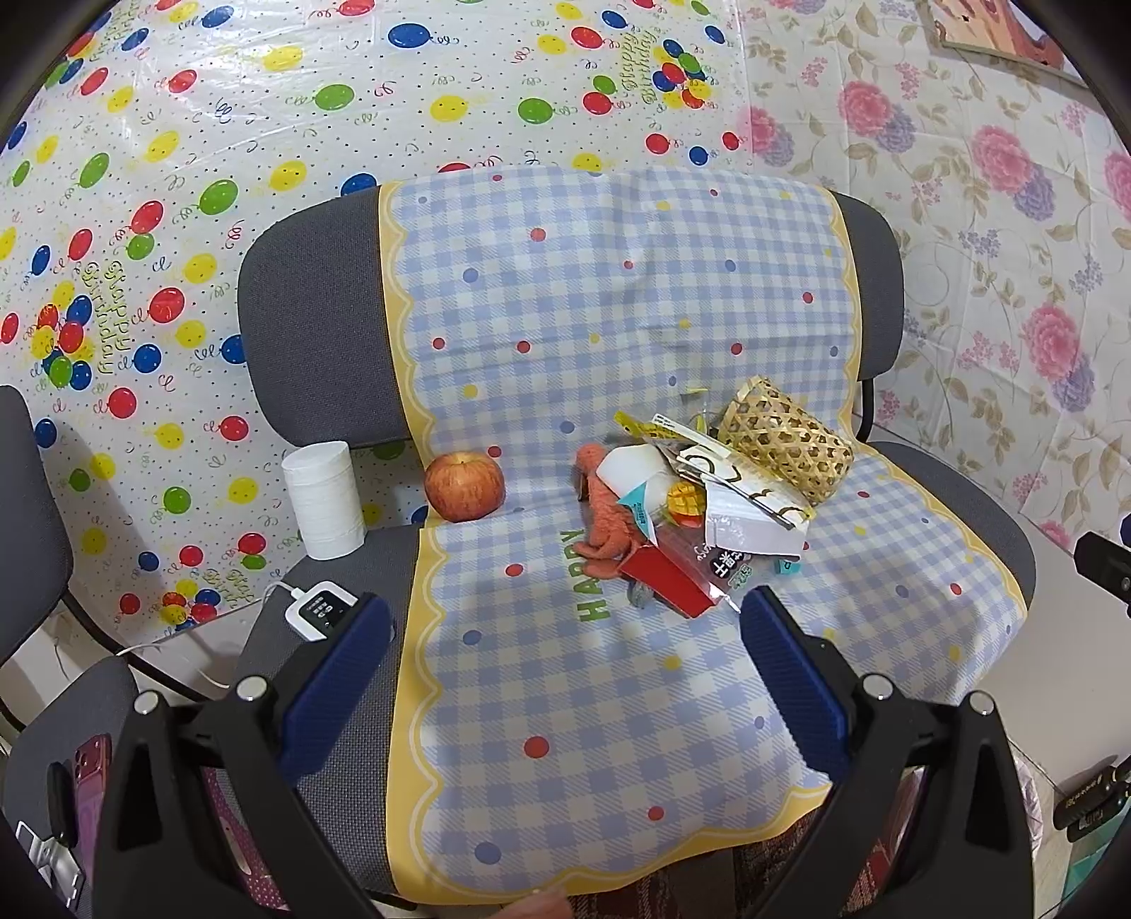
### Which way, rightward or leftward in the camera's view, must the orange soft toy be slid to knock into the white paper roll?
leftward

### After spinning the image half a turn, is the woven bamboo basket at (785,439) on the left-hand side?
yes

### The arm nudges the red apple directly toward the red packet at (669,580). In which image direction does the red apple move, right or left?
right

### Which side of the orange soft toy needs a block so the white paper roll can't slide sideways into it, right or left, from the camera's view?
left

